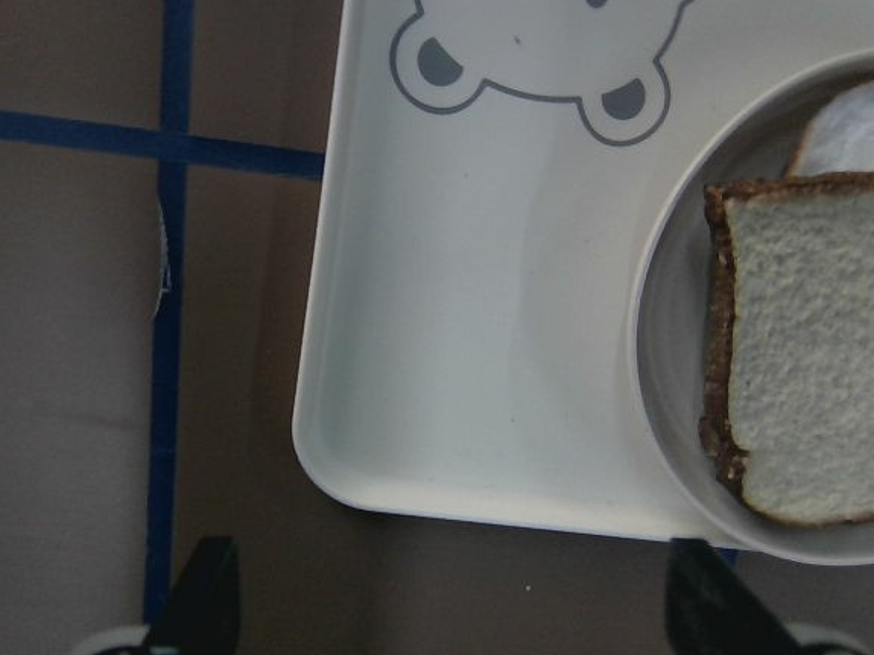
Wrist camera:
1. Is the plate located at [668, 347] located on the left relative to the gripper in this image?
No
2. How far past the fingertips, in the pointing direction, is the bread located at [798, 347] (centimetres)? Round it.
9 cm
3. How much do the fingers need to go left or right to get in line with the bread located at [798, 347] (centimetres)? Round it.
Right 13 cm
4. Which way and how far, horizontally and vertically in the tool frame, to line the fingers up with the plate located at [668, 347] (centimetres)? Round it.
Right 10 cm, up 3 cm
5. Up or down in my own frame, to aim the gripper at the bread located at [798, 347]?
Up
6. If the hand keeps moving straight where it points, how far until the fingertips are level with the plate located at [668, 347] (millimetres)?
122 mm
